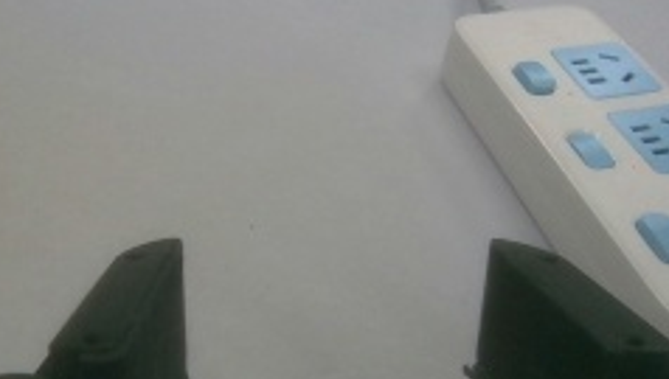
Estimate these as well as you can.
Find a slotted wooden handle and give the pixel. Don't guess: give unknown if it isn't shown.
unknown
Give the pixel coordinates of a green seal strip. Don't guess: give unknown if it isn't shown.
unknown
